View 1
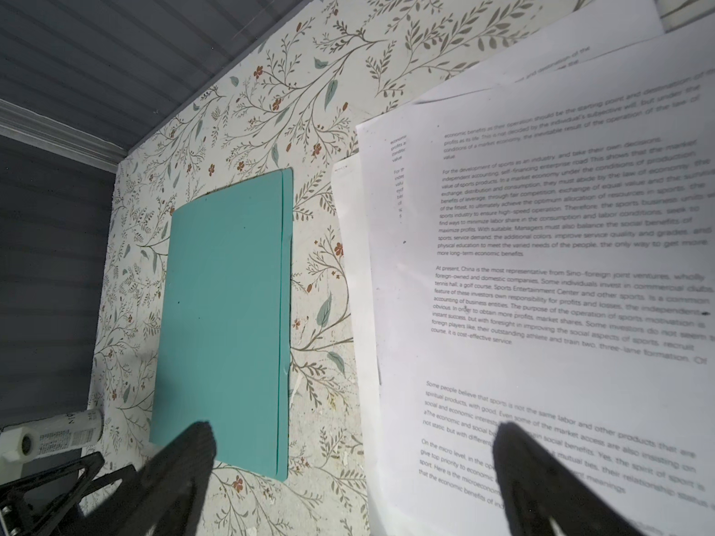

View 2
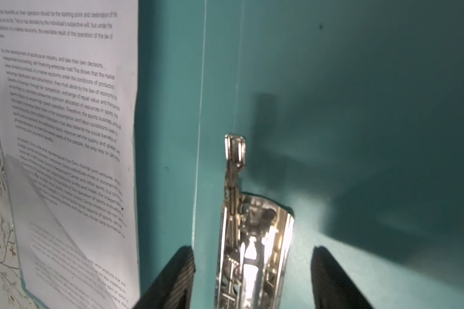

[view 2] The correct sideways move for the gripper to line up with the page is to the left.
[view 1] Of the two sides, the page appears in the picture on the right.
